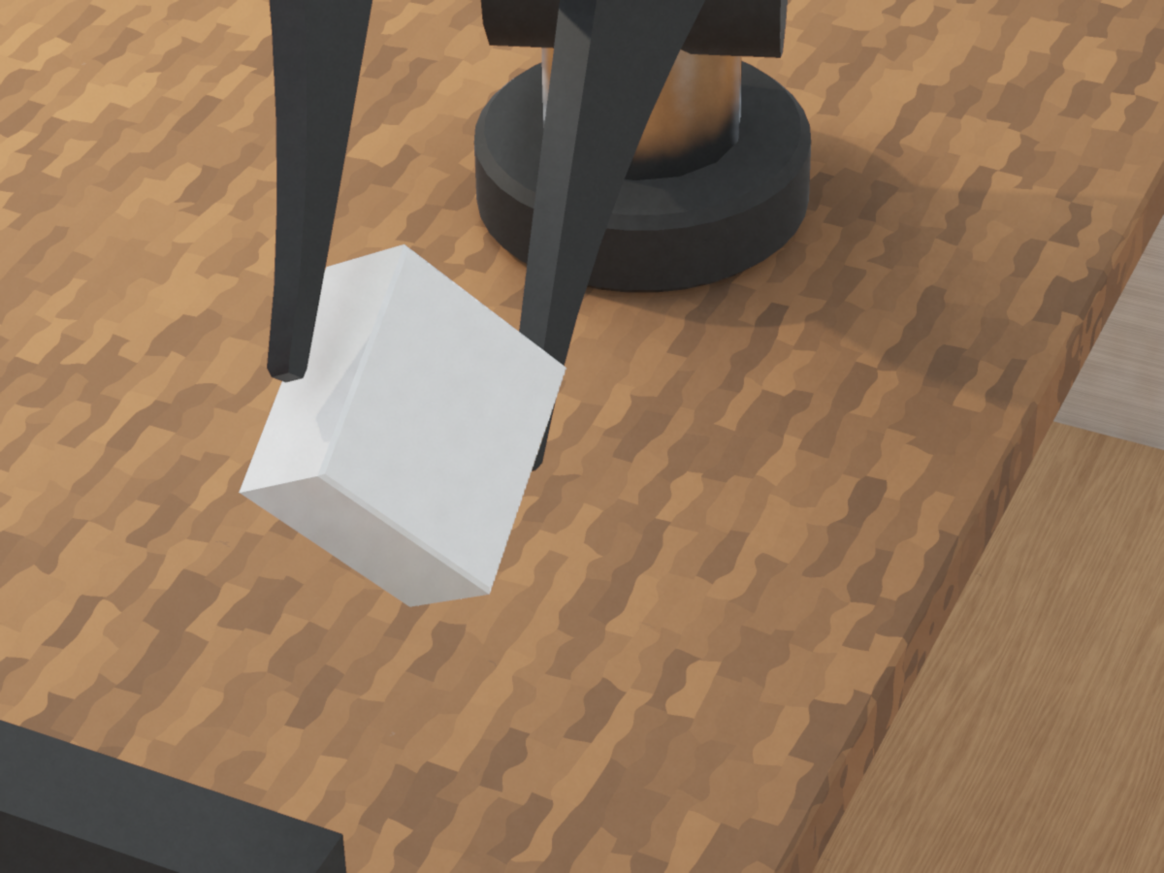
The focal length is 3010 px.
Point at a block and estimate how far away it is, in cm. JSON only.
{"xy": [406, 430], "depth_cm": 57.5}
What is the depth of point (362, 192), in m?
1.175
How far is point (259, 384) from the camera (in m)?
1.081
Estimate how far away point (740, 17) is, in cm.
105.8
